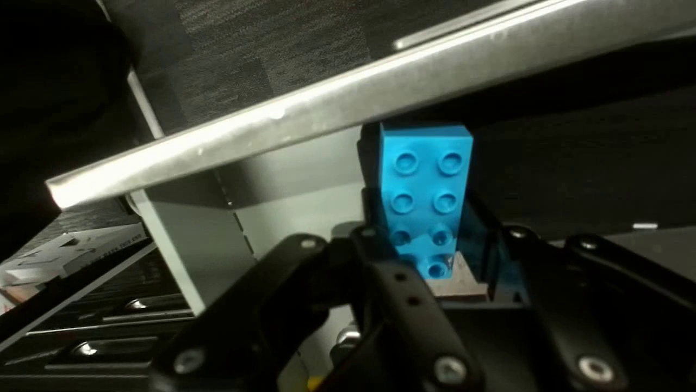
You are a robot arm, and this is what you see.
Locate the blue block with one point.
(427, 184)
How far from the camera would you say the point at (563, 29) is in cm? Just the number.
11.8
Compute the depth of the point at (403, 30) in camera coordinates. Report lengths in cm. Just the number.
99.9
